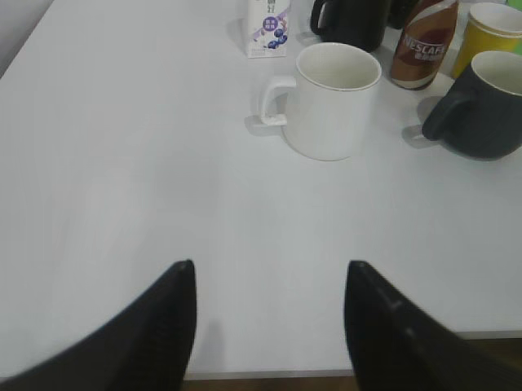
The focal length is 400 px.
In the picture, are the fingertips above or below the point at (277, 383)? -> Above.
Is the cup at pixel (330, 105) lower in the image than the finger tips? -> No.
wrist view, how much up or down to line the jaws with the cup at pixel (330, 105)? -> Up by 0.9 centimeters.
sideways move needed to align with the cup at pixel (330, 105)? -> Right by 5.9 centimeters.
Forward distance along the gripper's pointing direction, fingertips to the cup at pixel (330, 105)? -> About 26.7 centimeters.
